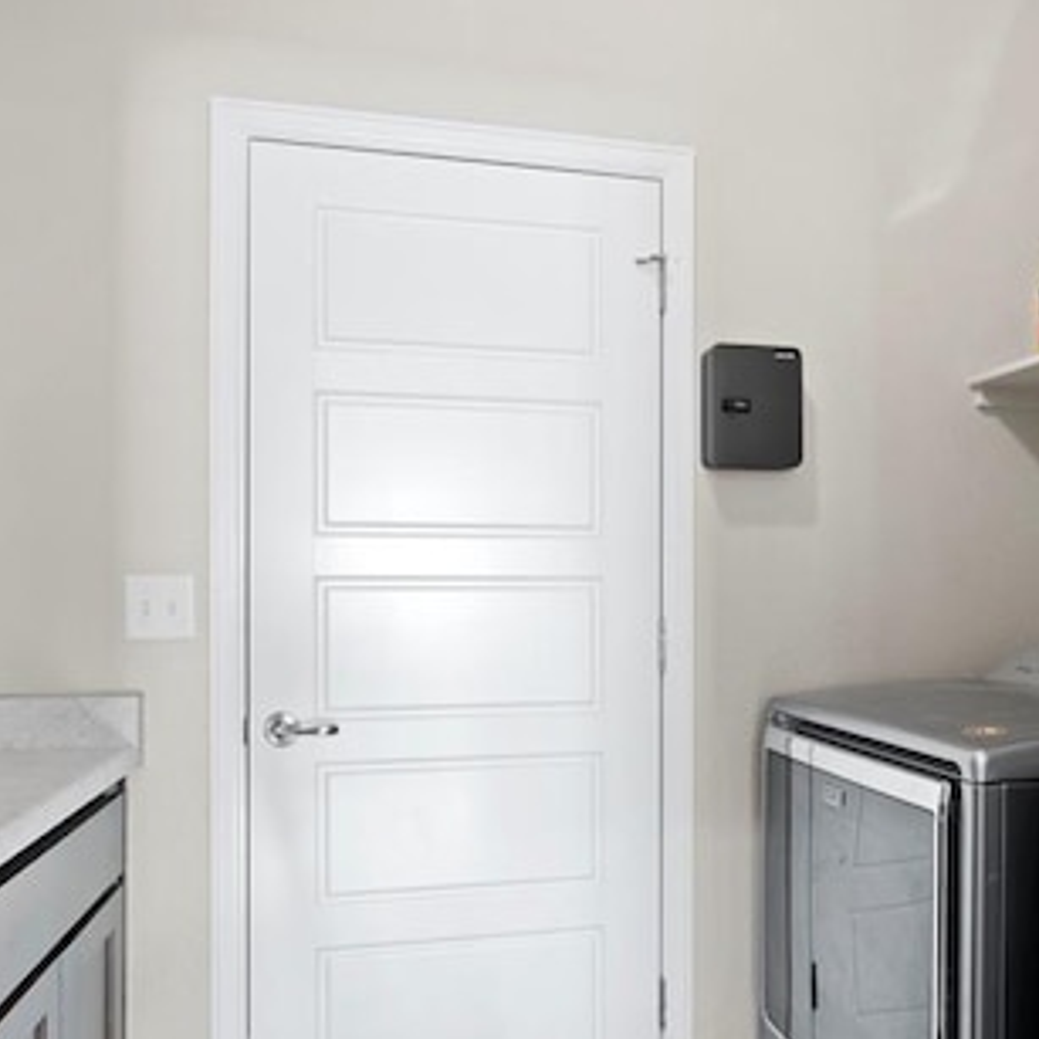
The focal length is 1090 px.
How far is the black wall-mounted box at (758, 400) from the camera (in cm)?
221.7
